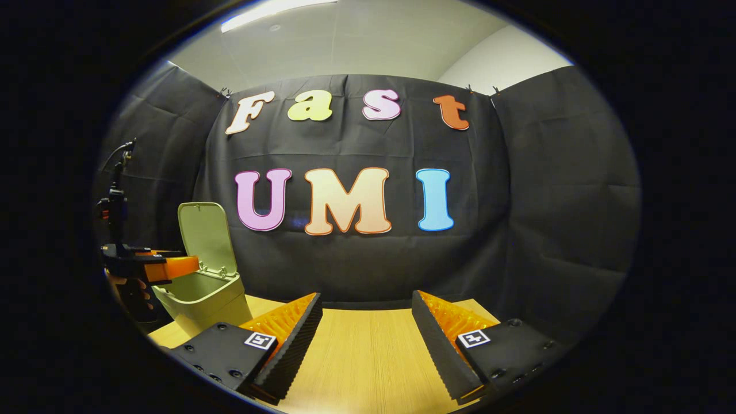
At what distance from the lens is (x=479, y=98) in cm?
87.0

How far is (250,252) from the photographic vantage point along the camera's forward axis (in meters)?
0.836

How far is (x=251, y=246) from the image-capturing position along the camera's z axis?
0.836 meters

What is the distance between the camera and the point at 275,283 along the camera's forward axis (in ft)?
2.774

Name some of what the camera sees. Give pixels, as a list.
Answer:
- light wooden table (362,368)

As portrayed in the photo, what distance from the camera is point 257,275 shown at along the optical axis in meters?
0.839
